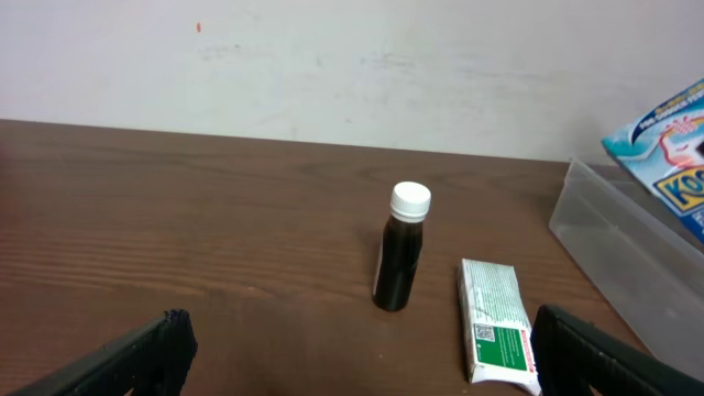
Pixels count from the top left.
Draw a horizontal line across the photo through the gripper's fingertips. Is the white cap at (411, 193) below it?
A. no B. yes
A.
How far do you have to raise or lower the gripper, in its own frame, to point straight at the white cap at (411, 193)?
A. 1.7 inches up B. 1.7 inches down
B.
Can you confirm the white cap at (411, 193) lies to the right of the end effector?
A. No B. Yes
B.
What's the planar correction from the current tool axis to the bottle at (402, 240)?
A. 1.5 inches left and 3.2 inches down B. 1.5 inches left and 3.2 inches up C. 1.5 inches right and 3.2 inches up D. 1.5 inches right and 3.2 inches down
D.
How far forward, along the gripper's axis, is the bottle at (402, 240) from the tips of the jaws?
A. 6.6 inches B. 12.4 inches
A.
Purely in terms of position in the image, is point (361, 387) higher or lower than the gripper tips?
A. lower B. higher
A.
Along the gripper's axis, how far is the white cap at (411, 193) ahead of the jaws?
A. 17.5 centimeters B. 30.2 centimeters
A.
